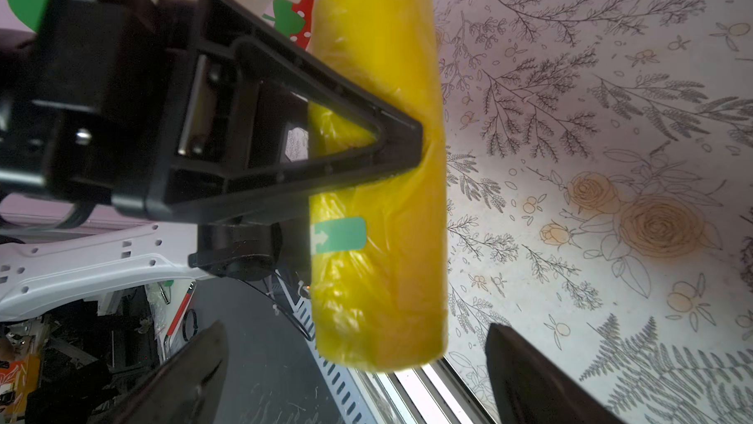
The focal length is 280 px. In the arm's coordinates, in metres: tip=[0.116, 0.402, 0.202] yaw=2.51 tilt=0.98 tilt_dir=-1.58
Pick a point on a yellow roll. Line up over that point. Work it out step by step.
Yellow roll: pixel (379, 286)
Where the gripper would land: (357, 345)
Gap right in the image ≈ 0.009 m
Gap up in the image ≈ 0.018 m
Image right, in the arm's axes = (cos(yaw), sin(yaw)) = (cos(2.51), sin(2.51)) = (-0.807, 0.590)
Image up, in the arm's axes = (-sin(yaw), cos(yaw)) = (-0.590, -0.807)
Move = gap right · image right + gap up · image up = 0.009 · (-0.807, 0.590) + 0.018 · (-0.590, -0.807) = (-0.018, -0.009) m
New position = tip + move = (0.116, 0.402) + (-0.018, -0.009) = (0.098, 0.393) m
Length of the move = √((-0.018)² + (-0.009)²) = 0.02012 m
Lined up already (within 0.02 m)? 0.02012 ≥ 0.02, so no
